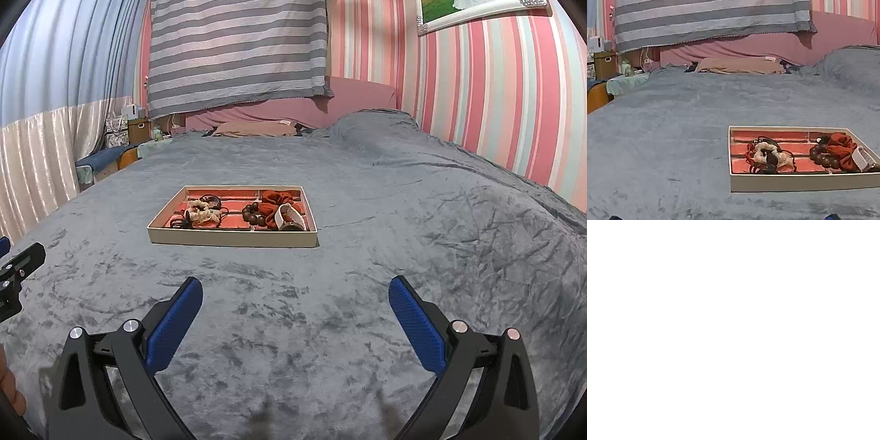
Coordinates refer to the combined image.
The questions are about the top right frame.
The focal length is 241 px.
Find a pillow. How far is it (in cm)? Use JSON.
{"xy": [741, 64], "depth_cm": 175.8}
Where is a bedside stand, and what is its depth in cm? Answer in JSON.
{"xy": [593, 92], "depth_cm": 182.6}
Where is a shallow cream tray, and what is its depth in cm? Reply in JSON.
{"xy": [811, 182], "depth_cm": 39.9}
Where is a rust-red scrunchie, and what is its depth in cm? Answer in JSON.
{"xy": [840, 146], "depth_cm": 49.5}
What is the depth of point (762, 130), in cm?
61.7
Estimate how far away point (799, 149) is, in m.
0.566
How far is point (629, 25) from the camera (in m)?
1.884
